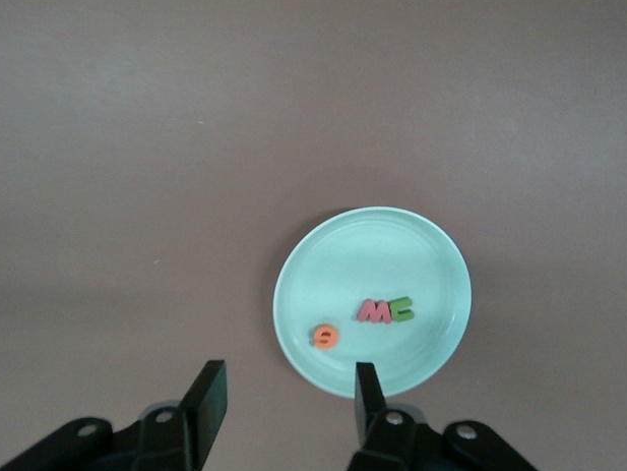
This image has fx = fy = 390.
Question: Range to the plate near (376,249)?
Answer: 15.5 inches.

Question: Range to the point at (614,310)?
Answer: 17.2 inches.

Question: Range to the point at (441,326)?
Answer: 16.1 inches.

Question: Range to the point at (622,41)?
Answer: 15.1 inches.

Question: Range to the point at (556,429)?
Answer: 18.1 inches.

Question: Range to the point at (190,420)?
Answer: 4.7 inches.

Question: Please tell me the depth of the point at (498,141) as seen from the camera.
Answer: 15.4 inches.

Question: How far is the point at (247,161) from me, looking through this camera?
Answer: 14.8 inches.

